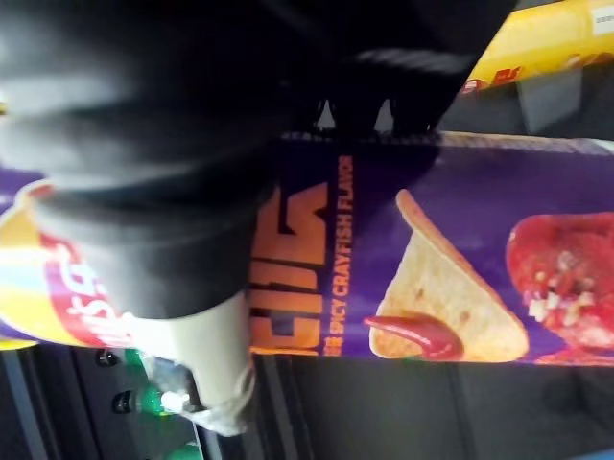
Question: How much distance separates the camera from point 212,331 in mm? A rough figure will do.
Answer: ~64 mm

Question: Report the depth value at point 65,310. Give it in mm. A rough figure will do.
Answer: ~76 mm

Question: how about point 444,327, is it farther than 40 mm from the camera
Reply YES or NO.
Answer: YES

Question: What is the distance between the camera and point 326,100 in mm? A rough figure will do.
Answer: ~79 mm

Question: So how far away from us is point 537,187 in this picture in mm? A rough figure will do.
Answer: ~72 mm

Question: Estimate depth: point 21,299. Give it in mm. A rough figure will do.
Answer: ~75 mm

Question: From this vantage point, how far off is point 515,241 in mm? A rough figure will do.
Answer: ~71 mm

